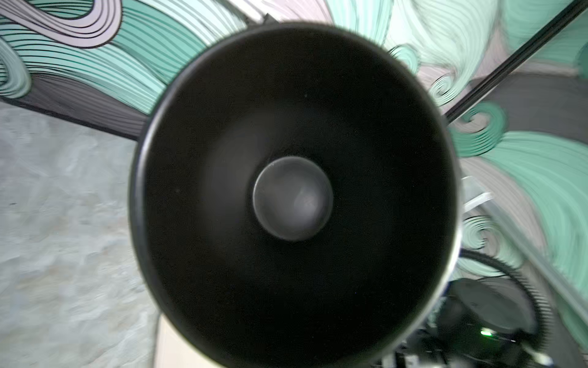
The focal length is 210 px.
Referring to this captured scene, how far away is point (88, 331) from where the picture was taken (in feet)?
0.957

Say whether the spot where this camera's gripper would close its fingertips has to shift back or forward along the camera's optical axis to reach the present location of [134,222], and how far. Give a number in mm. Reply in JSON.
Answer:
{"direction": "back", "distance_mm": 36}

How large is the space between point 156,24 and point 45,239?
0.410 meters

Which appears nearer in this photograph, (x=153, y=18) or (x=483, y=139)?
(x=153, y=18)

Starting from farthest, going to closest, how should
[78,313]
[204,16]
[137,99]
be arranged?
1. [137,99]
2. [204,16]
3. [78,313]

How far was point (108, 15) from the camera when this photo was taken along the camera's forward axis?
388 mm

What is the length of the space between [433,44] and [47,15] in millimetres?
836

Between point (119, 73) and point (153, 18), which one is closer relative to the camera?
point (153, 18)

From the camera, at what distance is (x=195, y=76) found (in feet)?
0.204

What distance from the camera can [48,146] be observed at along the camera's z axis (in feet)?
1.304

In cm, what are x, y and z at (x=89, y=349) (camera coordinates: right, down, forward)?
(-27.6, 20.5, 28.3)

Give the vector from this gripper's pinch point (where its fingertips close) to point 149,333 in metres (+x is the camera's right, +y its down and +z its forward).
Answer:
(-0.221, 0.161, 0.233)

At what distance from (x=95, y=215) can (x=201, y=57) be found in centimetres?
46.3

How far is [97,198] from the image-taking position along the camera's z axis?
394 millimetres

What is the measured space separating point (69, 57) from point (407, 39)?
29.89 inches

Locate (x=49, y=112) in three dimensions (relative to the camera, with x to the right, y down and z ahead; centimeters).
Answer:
(-51.0, -15.4, 43.7)

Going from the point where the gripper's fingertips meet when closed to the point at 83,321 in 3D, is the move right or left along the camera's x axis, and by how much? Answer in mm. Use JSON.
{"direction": "left", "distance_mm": 295}

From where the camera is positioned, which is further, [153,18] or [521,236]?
[521,236]

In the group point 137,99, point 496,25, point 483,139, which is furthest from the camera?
point 483,139

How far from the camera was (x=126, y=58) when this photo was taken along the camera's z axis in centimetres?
44.0

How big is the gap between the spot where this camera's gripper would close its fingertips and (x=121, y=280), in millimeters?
387

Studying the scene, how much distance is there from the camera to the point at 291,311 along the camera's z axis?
8.5cm

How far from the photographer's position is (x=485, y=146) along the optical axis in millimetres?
660

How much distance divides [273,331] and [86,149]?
22.43 inches

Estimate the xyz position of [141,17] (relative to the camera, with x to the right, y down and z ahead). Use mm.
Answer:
(-289, -314, 401)

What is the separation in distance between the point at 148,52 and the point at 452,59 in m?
0.786

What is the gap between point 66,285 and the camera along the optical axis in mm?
306
